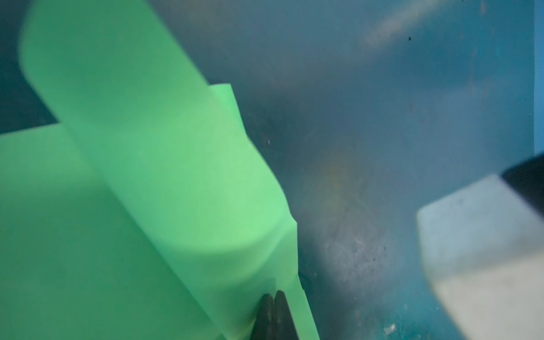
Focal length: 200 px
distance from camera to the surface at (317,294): 11.0 cm.
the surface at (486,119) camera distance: 24.8 cm.
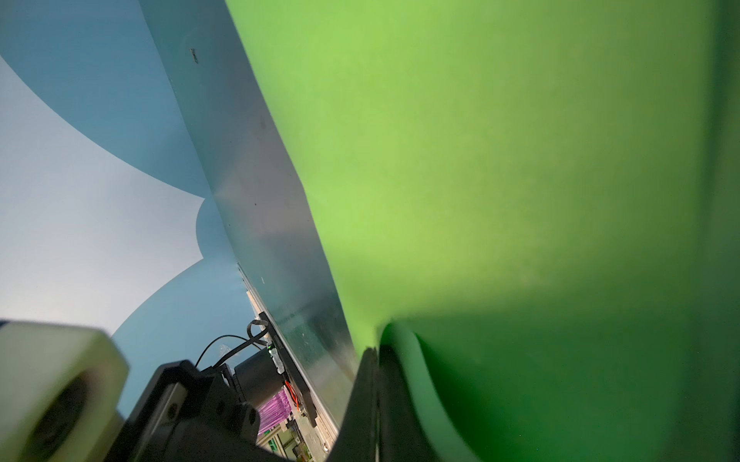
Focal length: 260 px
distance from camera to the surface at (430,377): 7.8 cm.
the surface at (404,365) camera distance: 8.2 cm.
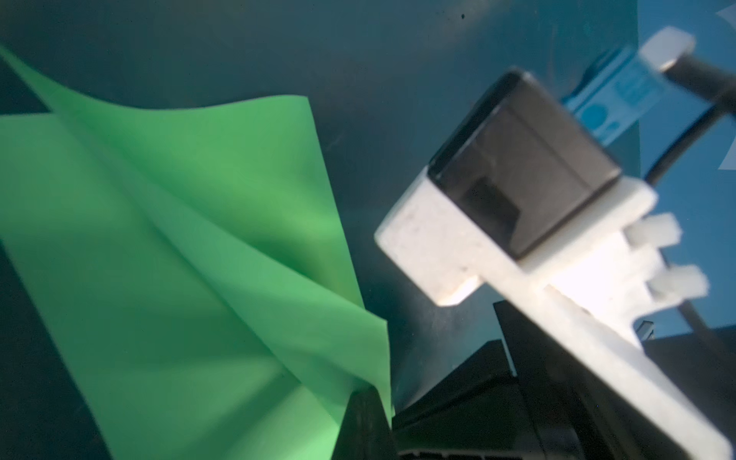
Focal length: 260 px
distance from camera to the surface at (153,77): 8.1 cm.
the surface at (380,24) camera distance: 13.0 cm.
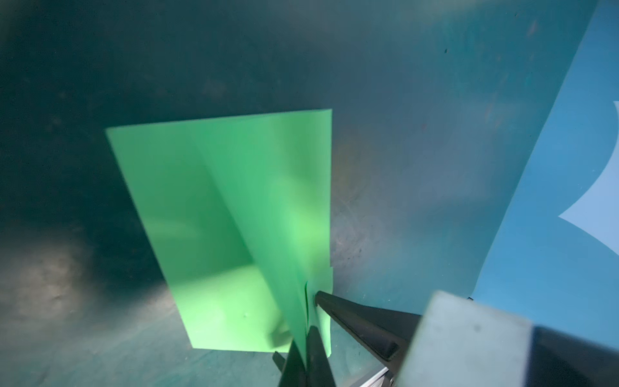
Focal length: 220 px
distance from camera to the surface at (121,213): 8.0 cm.
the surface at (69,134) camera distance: 6.6 cm.
